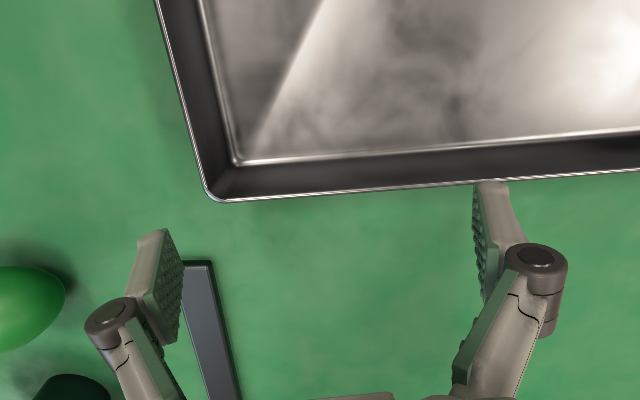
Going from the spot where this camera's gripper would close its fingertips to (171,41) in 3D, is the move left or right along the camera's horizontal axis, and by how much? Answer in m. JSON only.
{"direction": "left", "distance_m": 0.074}

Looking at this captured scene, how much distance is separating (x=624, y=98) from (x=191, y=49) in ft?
0.937

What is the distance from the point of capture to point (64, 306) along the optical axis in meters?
0.320

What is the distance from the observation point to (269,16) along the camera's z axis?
20.8cm

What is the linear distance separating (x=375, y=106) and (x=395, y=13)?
0.187ft

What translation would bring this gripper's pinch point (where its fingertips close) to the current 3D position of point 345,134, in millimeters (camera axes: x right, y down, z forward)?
(19, -60, 84)

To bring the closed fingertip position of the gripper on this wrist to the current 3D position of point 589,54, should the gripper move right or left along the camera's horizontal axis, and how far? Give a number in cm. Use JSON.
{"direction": "right", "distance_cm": 17.5}

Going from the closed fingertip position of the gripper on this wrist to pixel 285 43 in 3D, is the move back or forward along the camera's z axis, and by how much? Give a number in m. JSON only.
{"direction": "forward", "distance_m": 0.057}

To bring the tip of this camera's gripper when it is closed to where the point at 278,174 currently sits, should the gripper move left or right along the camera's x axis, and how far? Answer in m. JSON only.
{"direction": "left", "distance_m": 0.029}

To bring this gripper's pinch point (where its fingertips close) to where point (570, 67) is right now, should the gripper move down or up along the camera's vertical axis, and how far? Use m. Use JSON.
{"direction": "up", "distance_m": 0.100}

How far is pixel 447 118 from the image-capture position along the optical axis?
0.236 meters

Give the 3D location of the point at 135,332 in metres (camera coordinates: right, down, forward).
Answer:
(-0.055, 0.039, 0.099)

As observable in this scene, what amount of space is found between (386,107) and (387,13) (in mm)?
57

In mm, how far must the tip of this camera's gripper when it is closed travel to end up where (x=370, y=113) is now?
112

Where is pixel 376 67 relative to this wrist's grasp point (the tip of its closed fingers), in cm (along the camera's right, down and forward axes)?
(3.7, -10.0, 6.3)

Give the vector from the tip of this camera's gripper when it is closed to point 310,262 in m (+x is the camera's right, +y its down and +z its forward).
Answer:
(-0.008, 0.042, 0.139)

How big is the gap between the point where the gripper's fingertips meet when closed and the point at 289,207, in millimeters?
117

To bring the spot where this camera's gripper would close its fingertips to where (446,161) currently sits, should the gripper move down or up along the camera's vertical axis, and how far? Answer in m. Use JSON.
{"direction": "up", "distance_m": 0.039}

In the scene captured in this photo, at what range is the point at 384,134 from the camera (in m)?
0.241

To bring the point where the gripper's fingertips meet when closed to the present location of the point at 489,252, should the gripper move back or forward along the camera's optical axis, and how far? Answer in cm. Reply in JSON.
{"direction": "back", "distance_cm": 5.2}
